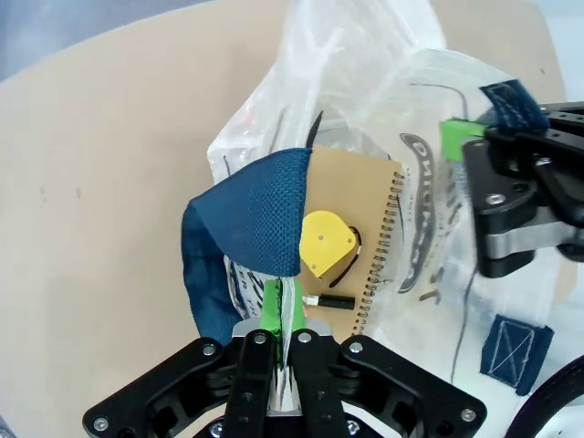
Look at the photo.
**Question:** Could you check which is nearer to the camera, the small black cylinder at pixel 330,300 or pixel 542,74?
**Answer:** small black cylinder at pixel 330,300

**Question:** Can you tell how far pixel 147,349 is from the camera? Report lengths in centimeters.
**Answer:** 38

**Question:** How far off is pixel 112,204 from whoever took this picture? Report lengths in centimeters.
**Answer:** 35

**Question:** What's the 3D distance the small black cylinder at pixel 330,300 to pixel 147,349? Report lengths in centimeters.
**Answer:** 28

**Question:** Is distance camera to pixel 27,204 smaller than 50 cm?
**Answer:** yes

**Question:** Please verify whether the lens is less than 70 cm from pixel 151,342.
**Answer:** yes

